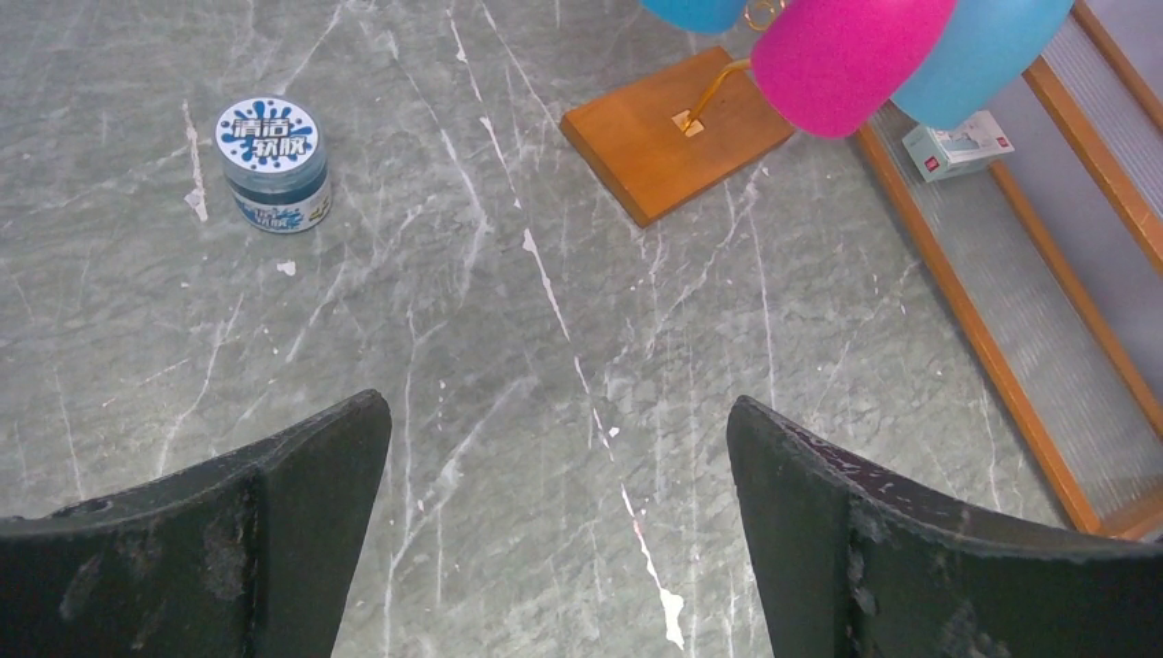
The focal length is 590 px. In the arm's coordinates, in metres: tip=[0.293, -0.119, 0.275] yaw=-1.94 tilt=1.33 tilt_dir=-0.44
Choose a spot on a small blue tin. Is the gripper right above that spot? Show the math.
Small blue tin: at (268, 130)
Going straight down, the gripper lands at: (452, 522)
Offset right in the image ≈ -0.145 m
Offset up in the image ≈ 0.222 m
Image right, in the arm's axes = (cos(yaw), sin(yaw)) = (cos(-1.94), sin(-1.94)) = (-0.361, -0.933)
Image up, in the arm's axes = (-sin(yaw), cos(yaw)) = (0.933, -0.361)
Move = offset right × image right + offset up × image up = -0.145 × (-0.361, -0.933) + 0.222 × (0.933, -0.361) = (0.259, 0.055) m
New position = tip + move = (0.293, -0.119) + (0.259, 0.055) = (0.552, -0.064) m
Distance to move = √(0.259² + 0.055²) = 0.265 m
Lined up (within 0.02 m)? 0.265 ≥ 0.02, so no
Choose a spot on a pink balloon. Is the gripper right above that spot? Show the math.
Pink balloon: at (841, 48)
Going straight down, the gripper lands at: (452, 522)
Offset right in the image ≈ 0.155 m
Offset up in the image ≈ 0.218 m
Image right, in the arm's axes = (cos(yaw), sin(yaw)) = (cos(-1.94), sin(-1.94)) = (-0.361, -0.933)
Image up, in the arm's axes = (-sin(yaw), cos(yaw)) = (0.933, -0.361)
Move = offset right × image right + offset up × image up = 0.155 × (-0.361, -0.933) + 0.218 × (0.933, -0.361) = (0.147, -0.223) m
New position = tip + move = (0.293, -0.119) + (0.147, -0.223) = (0.440, -0.342) m
Distance to move = √(0.147² + (-0.223)²) = 0.267 m
Lined up (within 0.02 m)? 0.267 ≥ 0.02, so no
